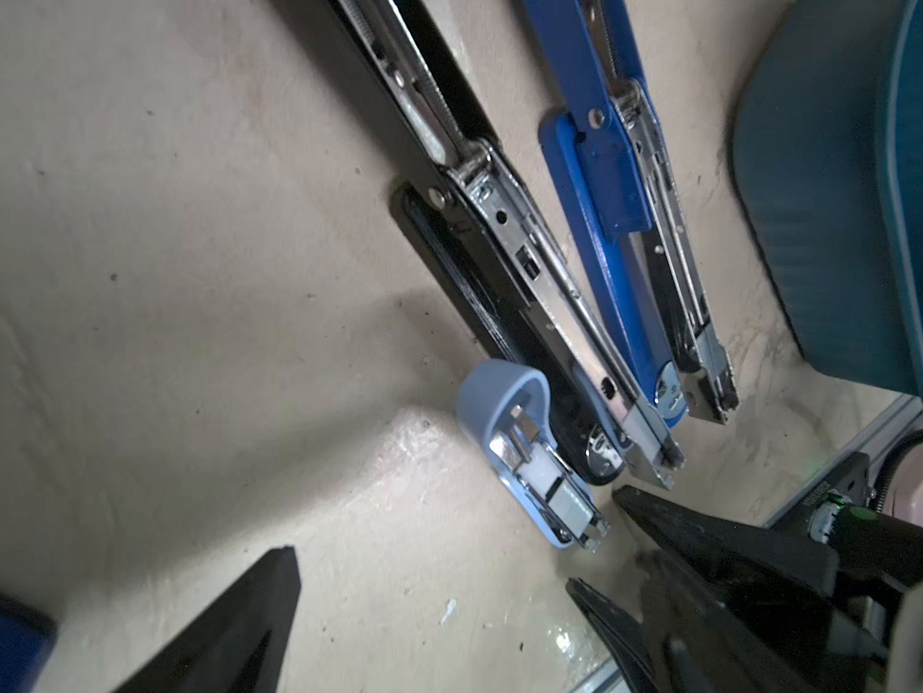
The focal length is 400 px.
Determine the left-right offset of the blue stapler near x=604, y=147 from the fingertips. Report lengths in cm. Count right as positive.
5.1

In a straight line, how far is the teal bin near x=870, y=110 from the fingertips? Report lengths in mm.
218

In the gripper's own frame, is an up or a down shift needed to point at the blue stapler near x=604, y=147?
up

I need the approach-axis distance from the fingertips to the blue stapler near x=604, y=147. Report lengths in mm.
93

